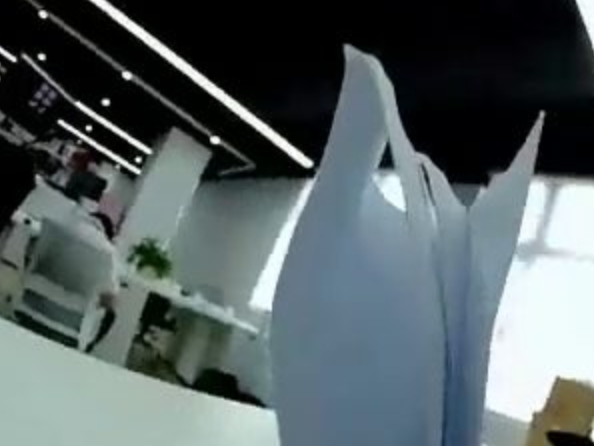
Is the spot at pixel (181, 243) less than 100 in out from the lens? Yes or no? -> no
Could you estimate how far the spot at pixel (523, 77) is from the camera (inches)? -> Around 100.8 in.
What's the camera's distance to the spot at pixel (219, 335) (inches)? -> The camera is 137.4 in from the spot at pixel (219, 335).
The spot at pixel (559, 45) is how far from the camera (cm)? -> Looks like 213.1 cm.
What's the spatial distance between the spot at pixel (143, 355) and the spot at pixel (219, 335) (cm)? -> I'd say 106.5 cm.
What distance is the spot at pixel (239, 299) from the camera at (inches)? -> Roughly 197.2 in from the viewpoint.
